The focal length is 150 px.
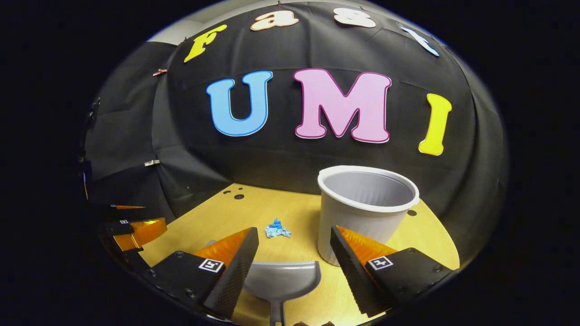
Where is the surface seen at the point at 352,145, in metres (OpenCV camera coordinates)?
(0.235, -0.093, 0.513)

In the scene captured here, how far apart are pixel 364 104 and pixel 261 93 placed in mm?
409

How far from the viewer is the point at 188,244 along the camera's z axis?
30.8cm

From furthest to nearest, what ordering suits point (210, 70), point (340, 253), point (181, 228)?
point (210, 70)
point (181, 228)
point (340, 253)

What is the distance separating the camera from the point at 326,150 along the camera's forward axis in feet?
1.818

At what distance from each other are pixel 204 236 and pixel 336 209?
42.9 centimetres

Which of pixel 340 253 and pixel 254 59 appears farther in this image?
pixel 254 59

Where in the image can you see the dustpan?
[282,280]

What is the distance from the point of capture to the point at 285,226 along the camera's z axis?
0.453 metres

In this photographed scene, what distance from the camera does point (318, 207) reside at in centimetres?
57.0

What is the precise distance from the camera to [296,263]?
29.1 cm

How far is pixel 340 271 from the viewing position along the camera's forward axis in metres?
0.251

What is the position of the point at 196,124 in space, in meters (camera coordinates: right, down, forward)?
(-0.545, -0.274, 0.672)

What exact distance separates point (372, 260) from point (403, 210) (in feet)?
0.521

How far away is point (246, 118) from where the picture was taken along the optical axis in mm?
583

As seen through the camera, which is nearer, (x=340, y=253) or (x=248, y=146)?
(x=340, y=253)

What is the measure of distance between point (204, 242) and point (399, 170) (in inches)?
31.08

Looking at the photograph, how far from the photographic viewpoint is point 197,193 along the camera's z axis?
72.3 centimetres
